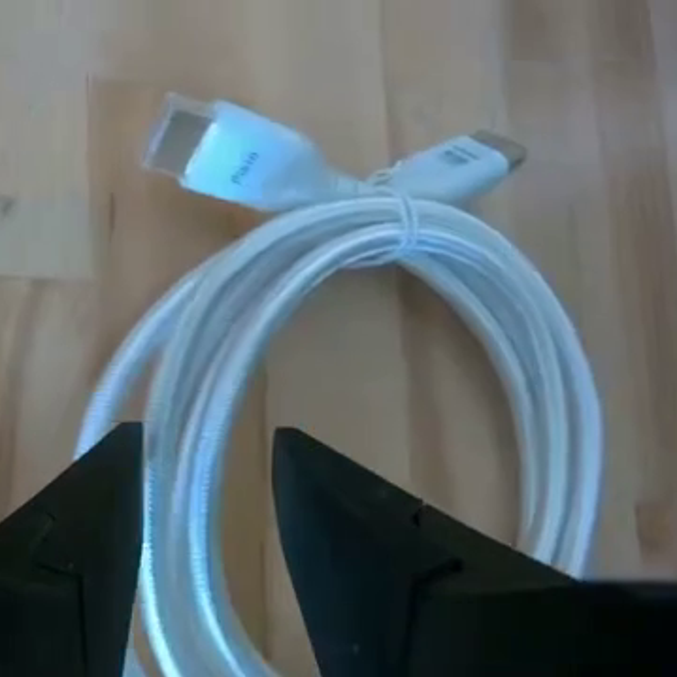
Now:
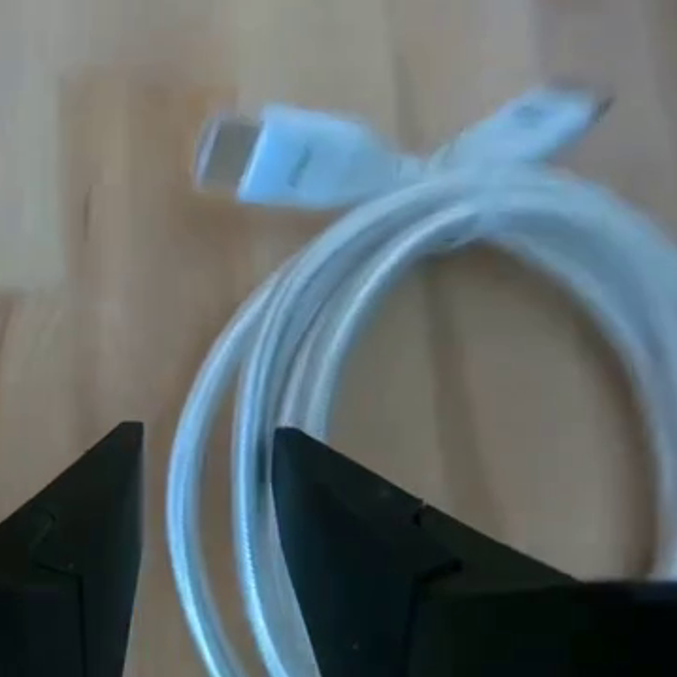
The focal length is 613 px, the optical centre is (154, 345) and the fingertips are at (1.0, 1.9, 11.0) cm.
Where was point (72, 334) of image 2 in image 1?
[99, 325]
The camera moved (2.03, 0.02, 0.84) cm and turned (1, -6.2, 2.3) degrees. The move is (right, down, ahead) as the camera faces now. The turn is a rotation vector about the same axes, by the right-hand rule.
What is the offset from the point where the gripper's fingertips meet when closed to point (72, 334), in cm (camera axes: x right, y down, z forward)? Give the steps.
Match in image 1: (99, 325)
Lens distortion: small
Corrected for the turn = (99, 325) rotated by (-1, 6.2, -2.3) degrees = (165, 337)
Shift in x = 165 − 72 = 93 px
Pixels from centre = 165 − 154 = 11 px
Depth = (focal length × move right − pixels from centre × move ahead) ÷ shift = (613 × 2.03 − 11 × 0.84) ÷ 93 = (1244.39 − 9.24) ÷ 93 = 1235.15 ÷ 93 = 13.3 cm
Right of the camera = (x − centre x) × depth ÷ focal length = (72 − 154) × 13.3 ÷ 613 = -1.8 cm
Down from the camera = (y − centre y) × depth ÷ focal length = (334 − 345) × 13.3 ÷ 613 = -0.2 cm
From the fingertips = (right, down, depth) − fingertips = (-1.8, -0.2, 13.3) − (1.0, 1.9, 11.0) = (-2.8, -2.1, 2.3) cm
Between the fingers? no
